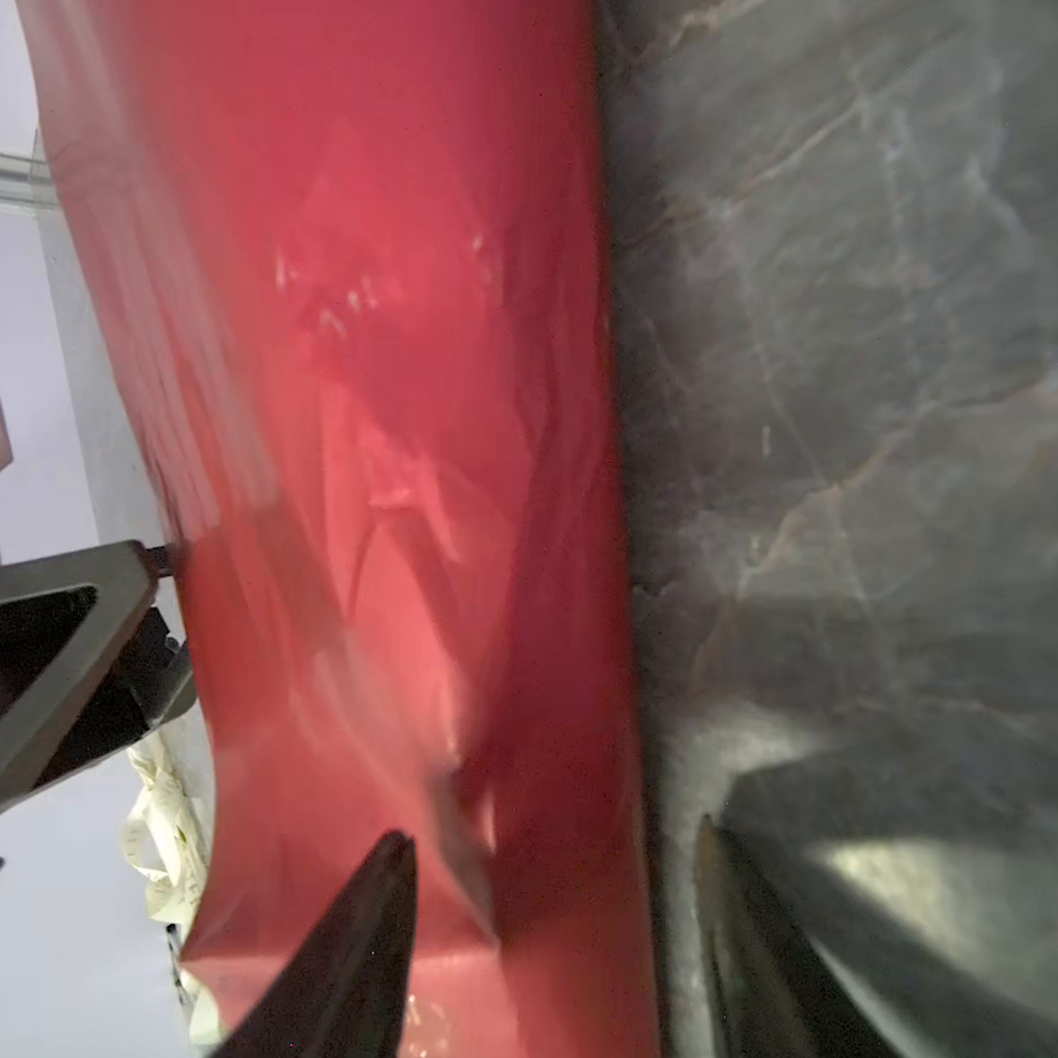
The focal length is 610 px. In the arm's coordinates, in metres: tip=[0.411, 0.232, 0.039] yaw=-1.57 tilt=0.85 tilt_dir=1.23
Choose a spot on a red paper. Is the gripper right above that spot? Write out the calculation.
Red paper: at (327, 170)
Where the gripper would land: (547, 863)
Gap right in the picture ≈ -0.012 m
Gap up in the picture ≈ 0.091 m
Picture right, in the arm's axes = (cos(yaw), sin(yaw)) = (cos(-1.57), sin(-1.57)) = (0.001, -1.000)
Picture up, in the arm's axes = (-sin(yaw), cos(yaw)) = (1.000, 0.001)
Move = gap right × picture right + gap up × picture up = -0.012 × (0.001, -1.000) + 0.091 × (1.000, 0.001) = (0.091, 0.012) m
New position = tip + move = (0.411, 0.232) + (0.091, 0.012) = (0.502, 0.244) m
Length of the move = √(0.091² + 0.012²) = 0.092 m
Lined up (within 0.02 m)? 0.092 ≥ 0.02, so no
